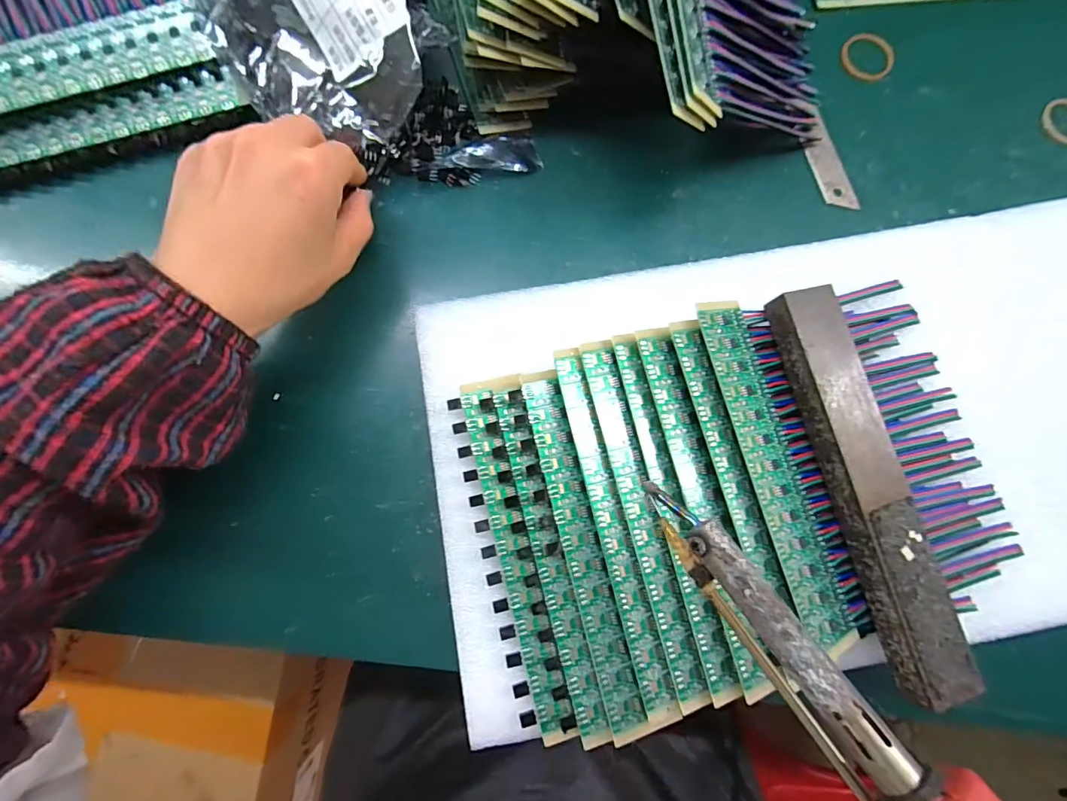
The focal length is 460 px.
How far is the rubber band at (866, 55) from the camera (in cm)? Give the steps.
Edge pixels: (839, 57), (895, 57)
Real span: about 3.6 cm
Span in the image = 895 - 839 = 56 px
Distance = focal length * real span / span in the image = 460 * 3.6 / 56 = 29.6 cm
